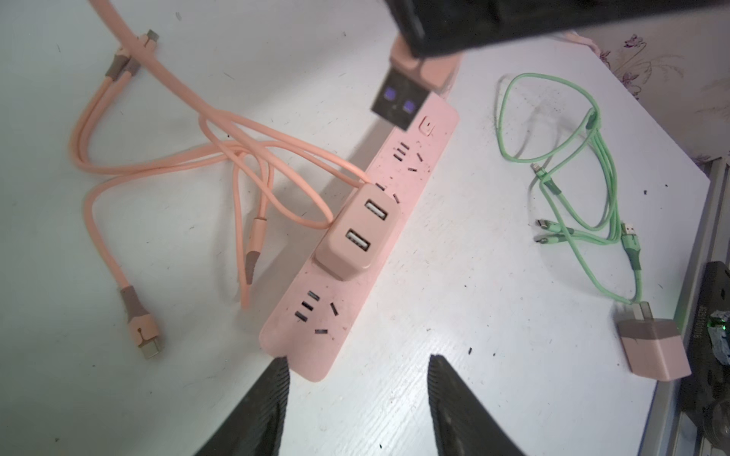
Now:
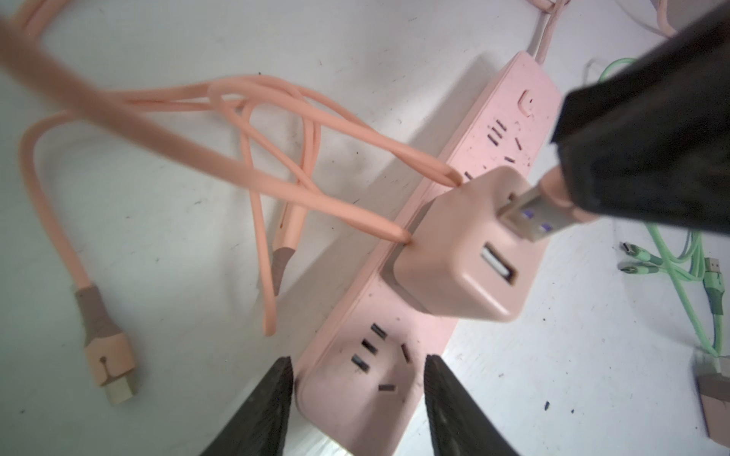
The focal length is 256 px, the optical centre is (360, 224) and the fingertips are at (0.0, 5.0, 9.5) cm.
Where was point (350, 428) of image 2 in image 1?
[296, 357]
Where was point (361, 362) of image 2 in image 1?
[301, 315]
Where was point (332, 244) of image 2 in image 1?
[287, 245]
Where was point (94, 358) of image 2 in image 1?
[133, 329]
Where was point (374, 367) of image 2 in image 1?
[311, 318]
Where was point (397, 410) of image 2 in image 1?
[329, 345]
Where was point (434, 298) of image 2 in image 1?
[338, 268]
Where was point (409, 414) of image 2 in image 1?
[338, 347]
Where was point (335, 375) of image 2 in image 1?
[283, 324]
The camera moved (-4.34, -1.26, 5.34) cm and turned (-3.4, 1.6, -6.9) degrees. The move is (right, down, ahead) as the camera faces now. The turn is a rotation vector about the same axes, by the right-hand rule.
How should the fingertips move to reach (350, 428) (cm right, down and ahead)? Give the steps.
Match in image 1: (296, 357)
Lens distortion: small
Without the rotation = (296, 357) rotated by (3.4, -1.6, 6.9) degrees = (276, 330)
Shift in y = 330 - 428 = -98 px
Pixels from centre = 330 - 224 = 106 px
Depth = (focal length * move down - pixels from centre * move ahead) / shift = (256 * (-1.26) - 106 * 5.34) / (-98) = (-322.56 - 566.04) / (-98) = -888.6 / (-98) = 9.1 cm
Right of the camera ~ -0.4 cm
Down from the camera ~ 6.8 cm
Offset = (right, down, depth) - fingertips = (-0.4, 6.8, 9.1) - (0.0, 5.0, 9.5) = (-0.4, 1.8, -0.4) cm
Between the fingers? maybe
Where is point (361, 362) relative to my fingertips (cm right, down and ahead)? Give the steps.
Match in image 1: (301, 315)
Lens distortion: small
Without the rotation = (301, 315) rotated by (3.4, -1.6, 6.9) degrees = (285, 291)
Shift in x = 285 - 361 = -76 px
Pixels from centre = 285 - 360 = -75 px
Depth = (focal length * move right - pixels from centre * move ahead) / shift = (256 * (-4.34) - (-75) * 5.34) / (-76) = (-1111.04 - (-400.5)) / (-76) = -710.54 / (-76) = 9.3 cm
Right of the camera ~ 0.0 cm
Down from the camera ~ 4.7 cm
Offset = (right, down, depth) - fingertips = (0.0, 4.7, 9.3) - (0.0, 5.0, 9.5) = (0.0, -0.3, -0.2) cm
Between the fingers? yes
